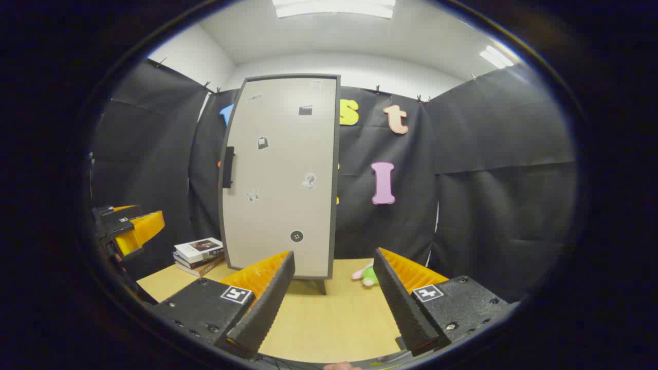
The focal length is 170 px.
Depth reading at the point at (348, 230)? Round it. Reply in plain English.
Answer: Seen from the camera, the point at (348, 230) lies at a depth of 110 cm.
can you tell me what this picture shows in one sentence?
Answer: a fisheye view of two black and orange grippers over a light wooden table, with a pale cabinet-like object with stickers, some books and black sheets hung behind with colorful letters on them.
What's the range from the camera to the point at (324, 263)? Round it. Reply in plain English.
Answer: The point at (324, 263) is at a depth of 51 cm.
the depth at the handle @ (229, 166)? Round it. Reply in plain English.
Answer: The scene depth at the handle @ (229, 166) is 46 cm.
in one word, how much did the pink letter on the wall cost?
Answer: unknown
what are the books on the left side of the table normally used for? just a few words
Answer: reading
